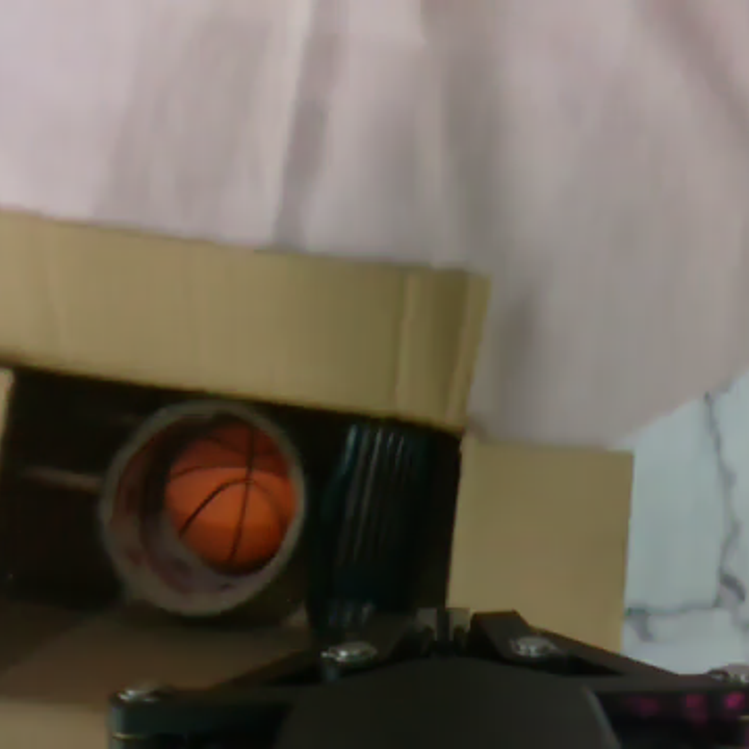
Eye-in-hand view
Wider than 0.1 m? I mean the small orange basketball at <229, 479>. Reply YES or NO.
NO
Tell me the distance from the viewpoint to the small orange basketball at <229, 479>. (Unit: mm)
389
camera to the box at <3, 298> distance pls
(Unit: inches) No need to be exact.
11
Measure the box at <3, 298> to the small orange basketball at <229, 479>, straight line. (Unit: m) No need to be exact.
0.13
